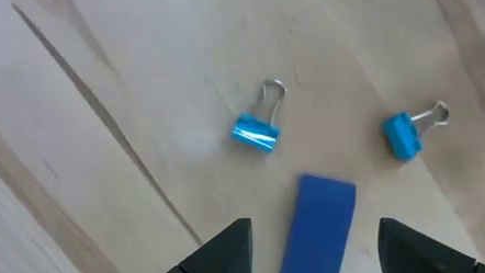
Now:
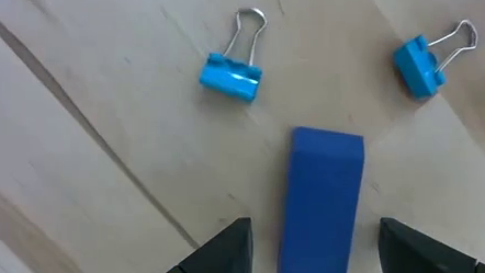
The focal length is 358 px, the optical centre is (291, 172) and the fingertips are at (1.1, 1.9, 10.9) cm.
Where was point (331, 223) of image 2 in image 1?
[325, 253]
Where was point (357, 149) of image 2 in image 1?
[350, 194]
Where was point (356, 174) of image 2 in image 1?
[348, 213]
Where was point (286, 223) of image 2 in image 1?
[290, 251]
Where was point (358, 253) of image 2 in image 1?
out of view
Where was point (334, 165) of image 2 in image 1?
[331, 205]
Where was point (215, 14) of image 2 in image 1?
[246, 83]
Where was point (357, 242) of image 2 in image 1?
[344, 268]
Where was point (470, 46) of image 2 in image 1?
[443, 121]
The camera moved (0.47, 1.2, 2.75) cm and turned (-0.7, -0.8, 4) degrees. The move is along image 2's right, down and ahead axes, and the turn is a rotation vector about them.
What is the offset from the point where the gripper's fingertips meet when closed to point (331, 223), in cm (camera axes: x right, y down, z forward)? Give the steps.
Match in image 1: (325, 253)
Lens distortion: small
Corrected for the turn = (325, 253) rotated by (0.7, 0.8, -4) degrees = (335, 246)
Parallax in y = 246 − 223 = 23 px
Pixels from centre = 246 − 172 = 74 px
Depth = (focal length × move down − pixels from centre × move ahead) / parallax = (358 × 1.2 − 74 × 2.75) / 23 = (429.6 − 203.5) / 23 = 226.1 / 23 = 9.8 cm
Right of the camera = (x − centre x) × depth / focal length = (331 − 291) × 9.8 / 358 = 1.1 cm
Down from the camera = (y − centre y) × depth / focal length = (223 − 172) × 9.8 / 358 = 1.4 cm
From the fingertips = (right, down, depth) − fingertips = (1.1, 1.4, 9.8) − (1.1, 1.9, 10.9) = (0.0, -0.5, -1.1) cm
If I closed now, would that point be between the fingertips? yes
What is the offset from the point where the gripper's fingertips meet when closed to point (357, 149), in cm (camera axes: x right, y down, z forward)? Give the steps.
Match in image 1: (350, 194)
Lens distortion: small
Corrected for the turn = (350, 194) rotated by (0.7, 0.8, -4) degrees = (356, 185)
Parallax in y = 185 − 149 = 36 px
Pixels from centre = 185 − 172 = 13 px
Depth = (focal length × move down − pixels from centre × move ahead) / parallax = (358 × 1.2 − 13 × 2.75) / 36 = (429.6 − 35.75) / 36 = 393.85 / 36 = 10.9 cm
Right of the camera = (x − centre x) × depth / focal length = (357 − 291) × 10.9 / 358 = 2.0 cm
Down from the camera = (y − centre y) × depth / focal length = (149 − 172) × 10.9 / 358 = -0.7 cm
From the fingertips = (right, down, depth) − fingertips = (2.0, -0.7, 10.9) − (1.1, 1.9, 10.9) = (0.9, -2.6, 0.0) cm
If I closed now, would that point be between the fingertips? no
